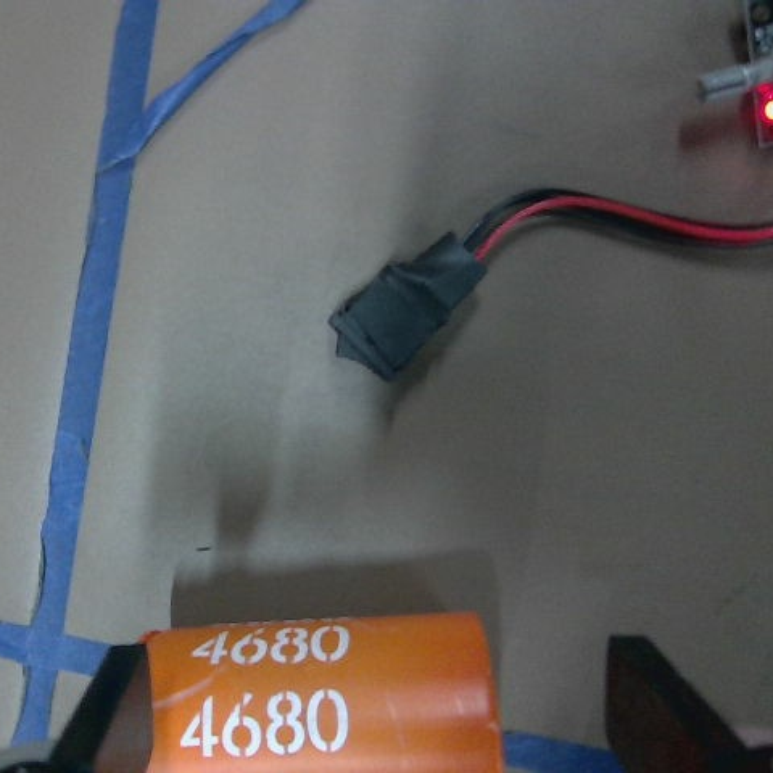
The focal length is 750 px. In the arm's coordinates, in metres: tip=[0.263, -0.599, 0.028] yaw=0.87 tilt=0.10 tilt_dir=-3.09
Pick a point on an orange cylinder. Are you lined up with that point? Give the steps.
Orange cylinder: pixel (334, 691)
Spot straight below the gripper: (371, 657)
Gap right in the image ≈ -0.008 m
Gap up in the image ≈ -0.006 m
Image right, in the arm's axes = (cos(yaw), sin(yaw)) = (cos(0.87), sin(0.87)) = (0.645, 0.764)
Image up, in the arm's axes = (-sin(yaw), cos(yaw)) = (-0.764, 0.645)
Move = gap right * image right + gap up * image up = -0.008 * (0.645, 0.764) + (-0.006) * (-0.764, 0.645) = (-0.001, -0.010) m
New position = tip + move = (0.263, -0.599) + (-0.001, -0.010) = (0.262, -0.609) m
Distance to move = sqrt((-0.001)^2 + (-0.010)^2) = 0.010 m
Lined up (within 0.02 m)? 0.010 < 0.02, so yes
